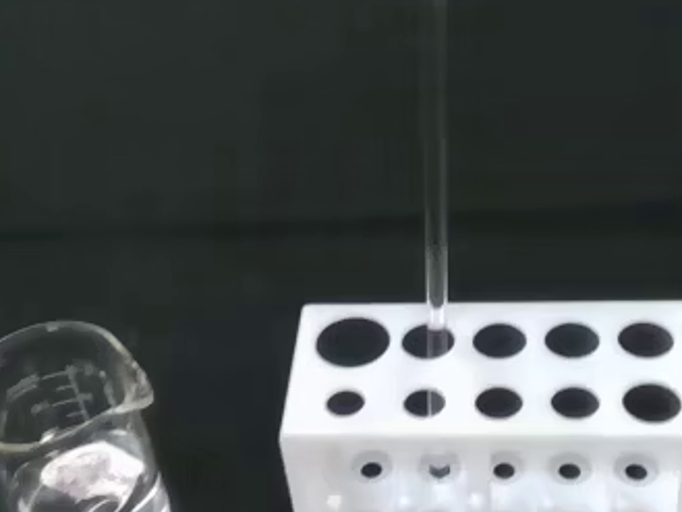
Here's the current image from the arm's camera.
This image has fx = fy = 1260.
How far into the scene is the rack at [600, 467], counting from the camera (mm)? 480
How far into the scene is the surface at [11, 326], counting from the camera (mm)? 667
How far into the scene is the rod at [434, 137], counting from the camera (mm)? 466
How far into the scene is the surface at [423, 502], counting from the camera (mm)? 514
